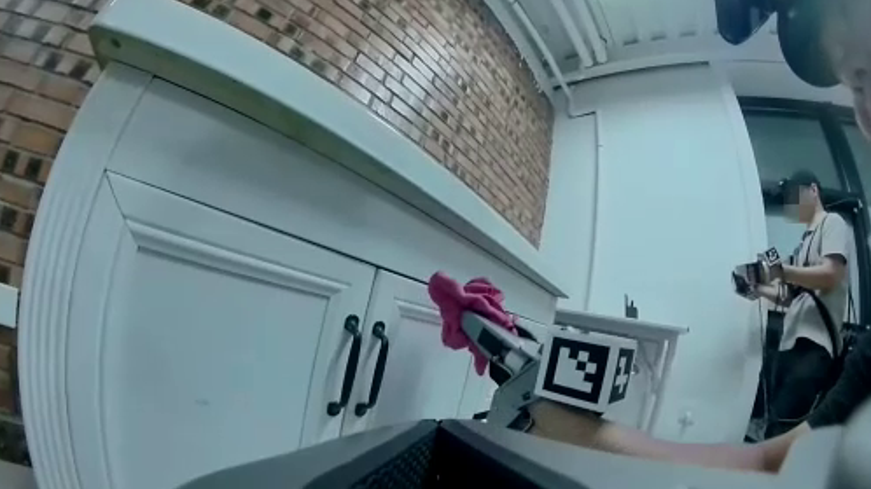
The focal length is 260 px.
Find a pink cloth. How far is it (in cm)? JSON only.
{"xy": [478, 296], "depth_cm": 32.6}
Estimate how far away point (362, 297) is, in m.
0.310
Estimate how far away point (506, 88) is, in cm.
134.8
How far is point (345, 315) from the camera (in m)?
0.295
